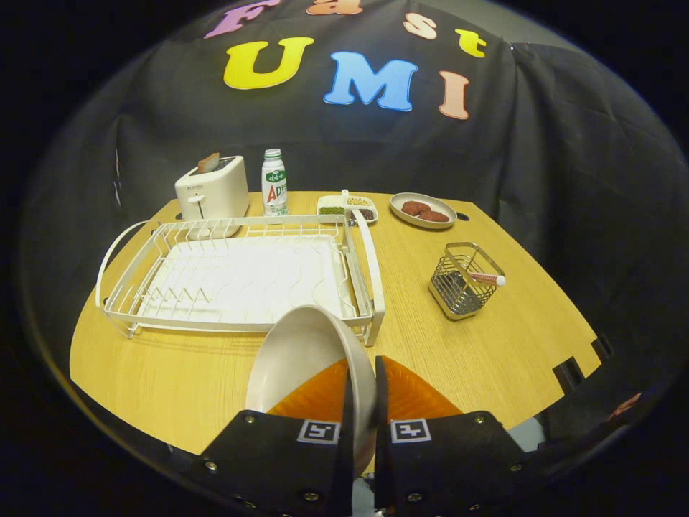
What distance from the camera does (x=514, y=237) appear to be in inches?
38.04

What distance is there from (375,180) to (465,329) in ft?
2.538

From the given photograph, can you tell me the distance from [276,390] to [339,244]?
35.0 centimetres

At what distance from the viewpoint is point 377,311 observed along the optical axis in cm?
25.0

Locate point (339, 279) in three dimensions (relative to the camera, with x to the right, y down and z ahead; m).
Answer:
(-0.010, 0.042, 0.405)

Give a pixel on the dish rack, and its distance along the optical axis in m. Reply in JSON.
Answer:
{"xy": [241, 276], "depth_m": 0.385}

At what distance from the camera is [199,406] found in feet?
0.627

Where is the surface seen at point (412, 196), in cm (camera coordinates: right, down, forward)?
(21.5, -23.3, 71.6)

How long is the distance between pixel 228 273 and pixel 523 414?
21.54 inches

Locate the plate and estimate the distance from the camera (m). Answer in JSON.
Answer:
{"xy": [306, 359], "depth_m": 0.199}

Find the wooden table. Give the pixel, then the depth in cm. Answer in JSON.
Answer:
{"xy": [478, 359], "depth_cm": 28.0}

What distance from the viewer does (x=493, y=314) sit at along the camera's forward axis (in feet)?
1.176

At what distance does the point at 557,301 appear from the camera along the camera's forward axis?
374mm

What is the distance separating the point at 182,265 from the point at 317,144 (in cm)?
67.0

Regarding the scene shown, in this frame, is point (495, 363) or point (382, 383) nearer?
point (382, 383)

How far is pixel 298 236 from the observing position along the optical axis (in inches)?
19.20

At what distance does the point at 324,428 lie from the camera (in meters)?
0.060

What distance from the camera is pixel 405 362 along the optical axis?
28.9 cm

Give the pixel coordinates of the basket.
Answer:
[462, 280]

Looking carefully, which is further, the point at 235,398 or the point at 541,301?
the point at 541,301

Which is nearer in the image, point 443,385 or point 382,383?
point 382,383
